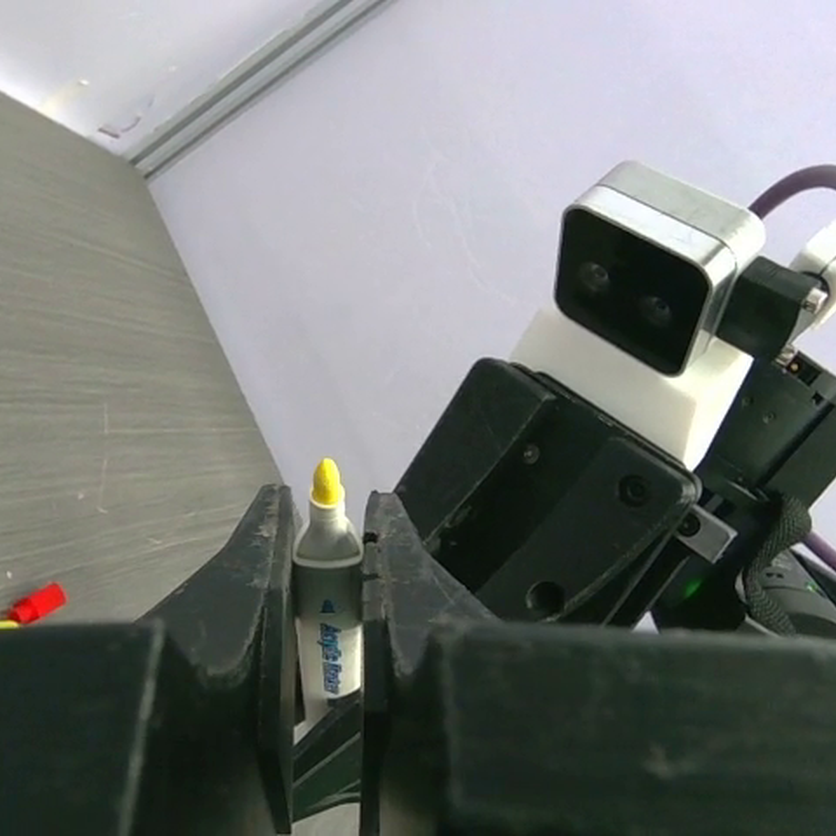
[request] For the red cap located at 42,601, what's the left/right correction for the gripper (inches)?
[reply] 5.9 inches to the left
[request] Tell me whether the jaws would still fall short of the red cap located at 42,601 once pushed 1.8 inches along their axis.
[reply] yes
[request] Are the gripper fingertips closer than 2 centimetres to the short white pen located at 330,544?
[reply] no
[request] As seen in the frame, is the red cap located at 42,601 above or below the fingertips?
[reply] below
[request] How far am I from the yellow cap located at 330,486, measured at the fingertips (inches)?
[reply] approx. 1.4 inches
